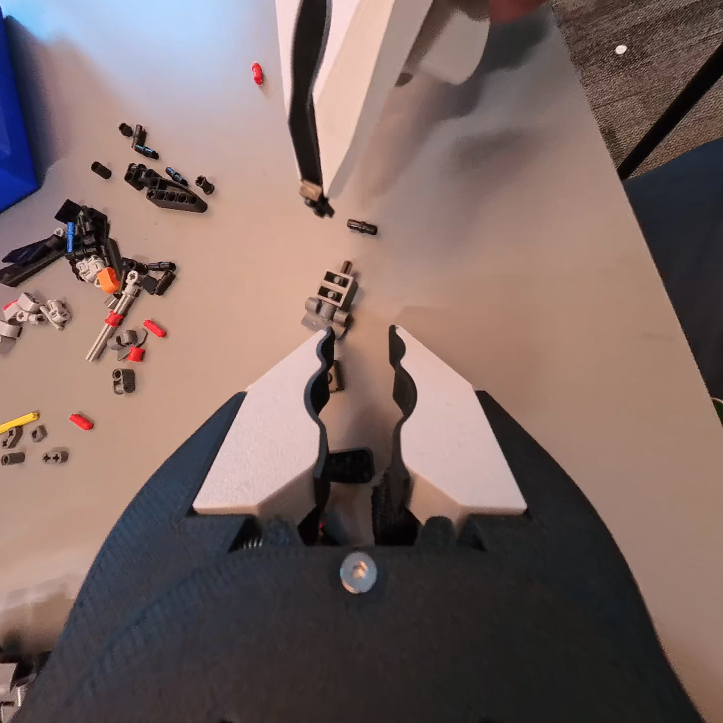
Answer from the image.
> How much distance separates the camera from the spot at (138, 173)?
Around 0.194 meters.
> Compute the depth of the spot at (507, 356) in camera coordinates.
Estimated at 0.142 meters.
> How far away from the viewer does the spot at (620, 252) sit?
Maybe 0.136 meters.
